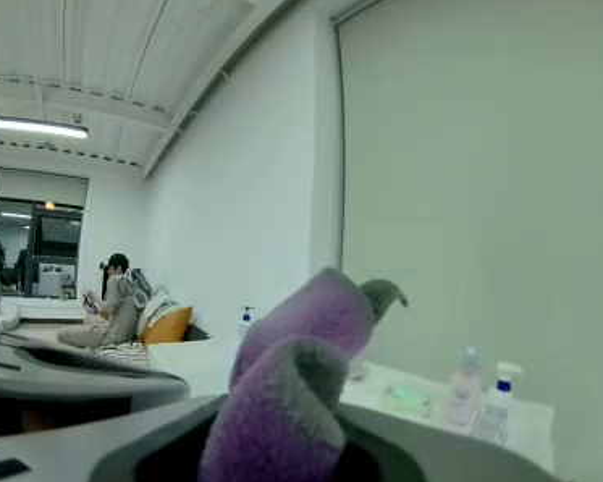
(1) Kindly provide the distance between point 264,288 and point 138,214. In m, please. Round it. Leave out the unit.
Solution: 3.75
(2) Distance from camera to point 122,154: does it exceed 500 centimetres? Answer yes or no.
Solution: no
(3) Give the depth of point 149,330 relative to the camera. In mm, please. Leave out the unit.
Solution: 1614
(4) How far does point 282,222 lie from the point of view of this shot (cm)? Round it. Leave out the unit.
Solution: 107
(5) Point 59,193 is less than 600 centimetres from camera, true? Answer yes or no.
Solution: yes
